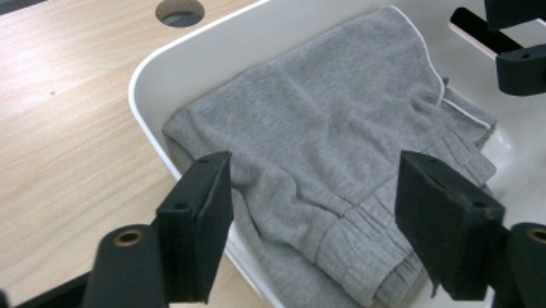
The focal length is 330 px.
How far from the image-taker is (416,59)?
26.6 centimetres

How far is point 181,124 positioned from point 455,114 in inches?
9.12

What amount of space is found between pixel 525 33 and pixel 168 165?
27.5 centimetres

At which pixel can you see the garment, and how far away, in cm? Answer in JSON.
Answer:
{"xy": [325, 121], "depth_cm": 24.8}

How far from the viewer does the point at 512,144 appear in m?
0.28

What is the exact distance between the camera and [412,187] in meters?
0.09

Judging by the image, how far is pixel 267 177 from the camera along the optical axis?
21.6 centimetres

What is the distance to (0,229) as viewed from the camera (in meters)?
0.22

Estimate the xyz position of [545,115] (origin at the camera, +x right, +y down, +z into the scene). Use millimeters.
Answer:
(218, -31, 246)

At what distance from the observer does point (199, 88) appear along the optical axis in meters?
0.22

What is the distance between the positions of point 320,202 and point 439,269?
0.14 meters

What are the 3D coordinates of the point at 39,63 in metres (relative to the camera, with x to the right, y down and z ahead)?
(-0.204, -0.080, 0.294)

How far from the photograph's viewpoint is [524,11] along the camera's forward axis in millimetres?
174

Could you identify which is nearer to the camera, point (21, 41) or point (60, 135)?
point (60, 135)

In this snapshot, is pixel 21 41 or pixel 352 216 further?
pixel 21 41

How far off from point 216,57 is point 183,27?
0.15 metres

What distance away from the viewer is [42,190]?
0.777 feet

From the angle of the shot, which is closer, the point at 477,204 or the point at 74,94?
the point at 477,204
